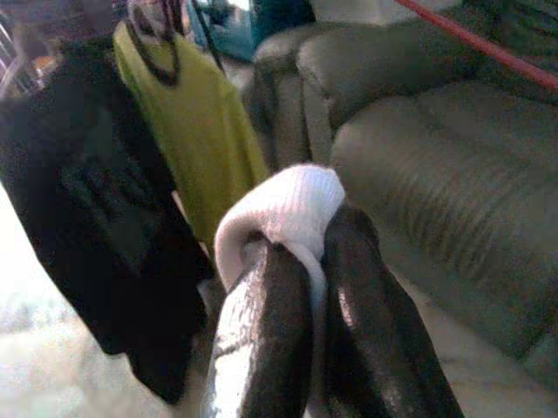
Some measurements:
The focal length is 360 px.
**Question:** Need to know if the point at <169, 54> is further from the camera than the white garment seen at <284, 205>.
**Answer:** Yes.

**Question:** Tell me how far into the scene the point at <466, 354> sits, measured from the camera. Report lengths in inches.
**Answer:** 31.8 in.

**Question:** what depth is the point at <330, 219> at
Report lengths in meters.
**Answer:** 0.078 m.

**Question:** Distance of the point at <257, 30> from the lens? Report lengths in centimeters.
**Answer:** 102.3 cm.

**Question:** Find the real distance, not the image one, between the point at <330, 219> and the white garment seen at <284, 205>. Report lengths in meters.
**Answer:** 0.012 m.

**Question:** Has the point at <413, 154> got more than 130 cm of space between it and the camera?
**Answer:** No.

